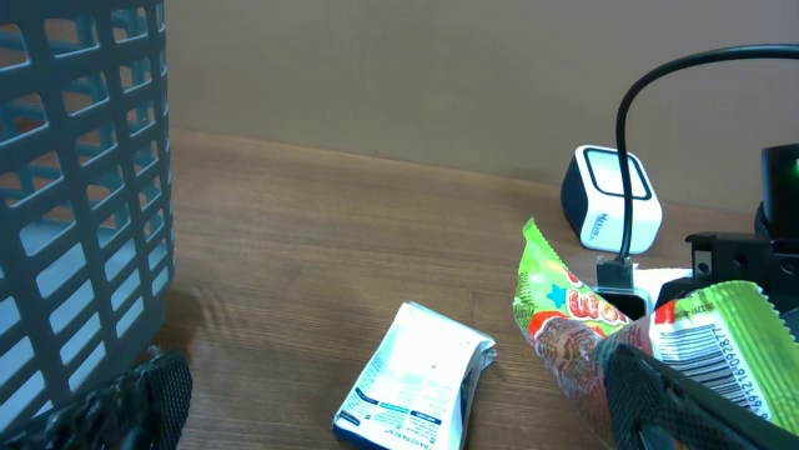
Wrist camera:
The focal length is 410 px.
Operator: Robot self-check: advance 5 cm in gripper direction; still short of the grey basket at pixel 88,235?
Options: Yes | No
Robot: Yes
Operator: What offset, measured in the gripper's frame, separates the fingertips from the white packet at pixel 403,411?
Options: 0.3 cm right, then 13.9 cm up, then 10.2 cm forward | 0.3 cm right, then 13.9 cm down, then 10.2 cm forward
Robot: 0.3 cm right, then 13.9 cm down, then 10.2 cm forward
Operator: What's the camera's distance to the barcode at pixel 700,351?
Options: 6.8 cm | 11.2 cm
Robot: 11.2 cm
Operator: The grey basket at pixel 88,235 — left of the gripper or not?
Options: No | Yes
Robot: Yes
